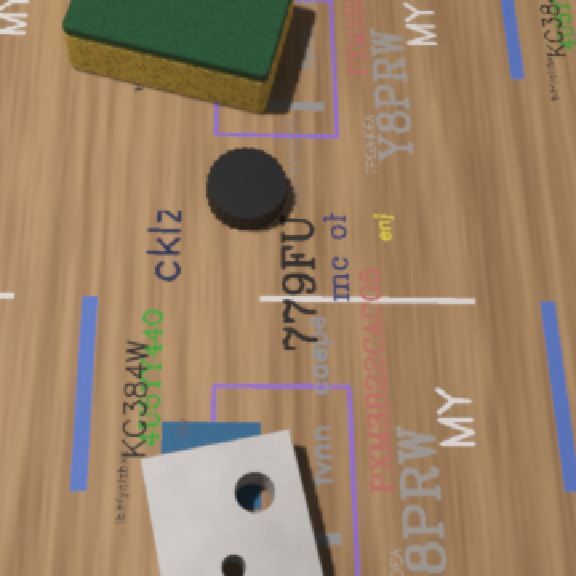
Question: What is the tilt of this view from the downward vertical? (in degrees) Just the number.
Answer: 23

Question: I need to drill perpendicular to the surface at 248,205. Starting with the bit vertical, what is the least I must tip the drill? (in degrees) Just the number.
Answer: 0

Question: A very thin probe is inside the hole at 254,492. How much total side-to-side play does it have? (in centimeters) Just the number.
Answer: 1.7

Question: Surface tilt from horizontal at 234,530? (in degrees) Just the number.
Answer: 0

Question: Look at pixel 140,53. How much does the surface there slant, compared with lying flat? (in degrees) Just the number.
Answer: 88

